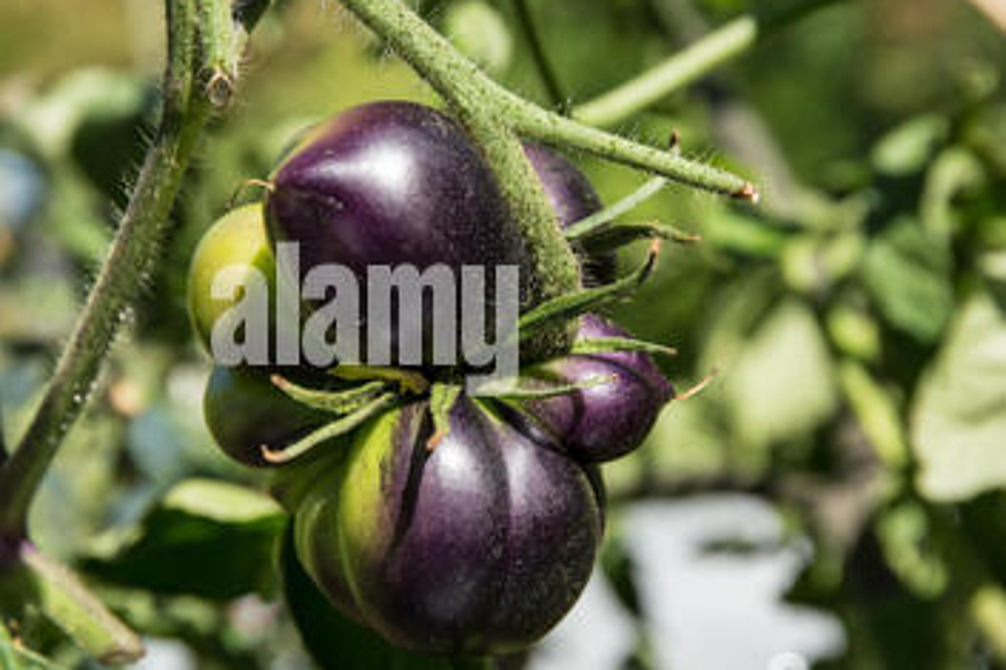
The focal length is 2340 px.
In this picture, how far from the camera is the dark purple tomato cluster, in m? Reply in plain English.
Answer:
About 0.363 metres.
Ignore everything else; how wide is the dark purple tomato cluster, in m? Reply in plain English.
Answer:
The dark purple tomato cluster: about 0.067 metres.
